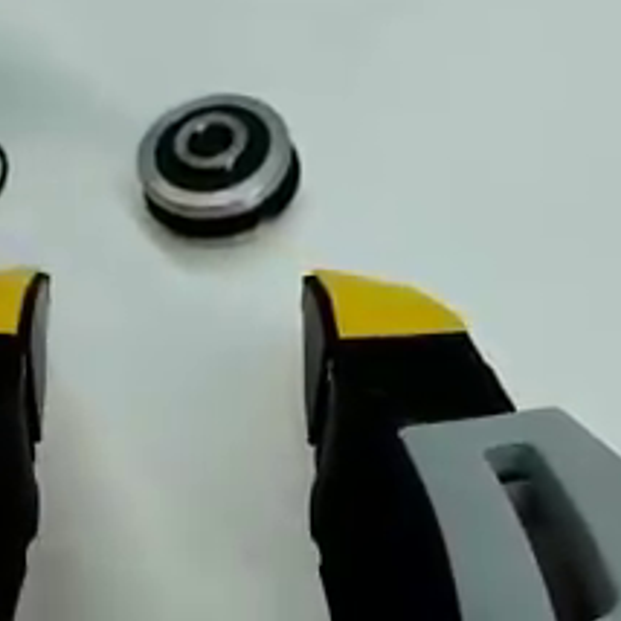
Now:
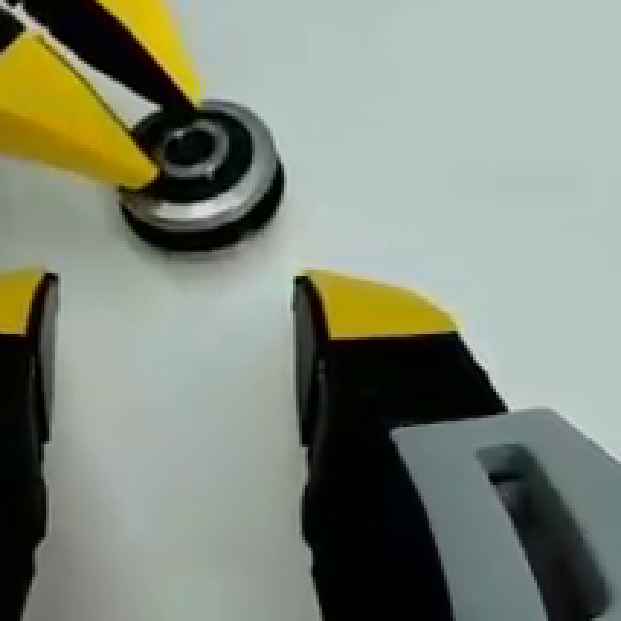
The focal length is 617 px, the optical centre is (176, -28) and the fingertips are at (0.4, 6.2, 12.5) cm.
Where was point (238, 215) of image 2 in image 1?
[255, 203]
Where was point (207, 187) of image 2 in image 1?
[225, 177]
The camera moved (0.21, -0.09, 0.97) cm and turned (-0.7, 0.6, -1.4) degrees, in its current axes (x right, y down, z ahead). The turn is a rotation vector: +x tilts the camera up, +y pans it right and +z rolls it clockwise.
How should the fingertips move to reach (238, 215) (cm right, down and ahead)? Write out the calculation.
In image 1: (255, 203)
Lens distortion: large, but it has little effect on this depth
Without the rotation = (255, 203) rotated by (0.7, -0.6, 1.4) degrees = (243, 196)
Parallax in y = 196 - 215 = -19 px
Pixels from centre = 196 - (-28) = 224 px
Depth = (focal length * move down - pixels from centre * move ahead) / parallax = (617 * (-0.09) - 224 * 0.97) / (-19) = (-55.53 - 217.28) / (-19) = -272.81 / (-19) = 14.4 cm
Right of the camera: about 1.5 cm
Down from the camera: about 6.0 cm
From the fingertips = (right, down, depth) - fingertips = (1.5, 6.0, 14.4) - (0.4, 6.2, 12.5) = (1.1, -0.2, 1.9) cm
Is that point where the fingertips would close? no
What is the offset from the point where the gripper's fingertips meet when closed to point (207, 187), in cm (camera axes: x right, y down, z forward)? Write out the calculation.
In image 1: (225, 177)
Lens distortion: small
Without the rotation = (225, 177) rotated by (0.7, -0.6, 1.4) degrees = (213, 170)
Parallax in y = 170 - 187 = -17 px
Pixels from centre = 170 - (-28) = 198 px
Depth = (focal length * move down - pixels from centre * move ahead) / parallax = (617 * (-0.09) - 198 * 0.97) / (-17) = (-55.53 - 192.06) / (-17) = -247.59 / (-17) = 14.6 cm
Right of the camera: about 0.8 cm
Down from the camera: about 5.3 cm
From the fingertips = (right, down, depth) - fingertips = (0.8, 5.3, 14.6) - (0.4, 6.2, 12.5) = (0.4, -0.9, 2.1) cm
Is that point where the fingertips would close? no
